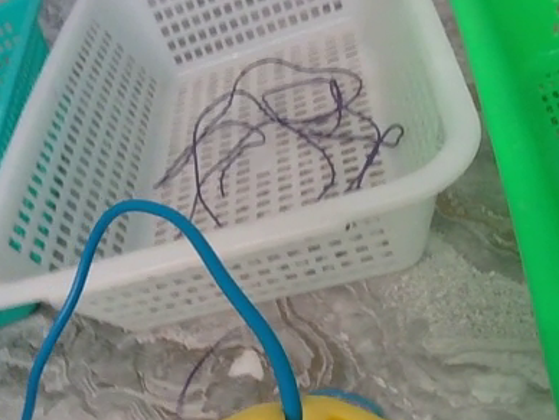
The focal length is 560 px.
Quick one: depth of the spot at (324, 240)?
A. 12.2 centimetres
B. 57.2 centimetres
C. 26.4 centimetres
Answer: C
How long would a straight line from the spot at (301, 101) to the spot at (460, 335) be?
A. 11.2 centimetres
B. 23.2 centimetres
Answer: B
Distance from camera to the spot at (543, 181): does it exceed 30 centimetres?
A. Yes
B. No
Answer: B
Give me the difference in range between the spot at (166, 80) and the spot at (301, 101), the first being farther.
A. 8.1 centimetres
B. 4.5 centimetres
C. 2.5 centimetres
D. 1.4 centimetres
Answer: A
For this image, is the camera closer to the spot at (274, 18) or not, when compared with the spot at (460, 335)?
A. Yes
B. No
Answer: B
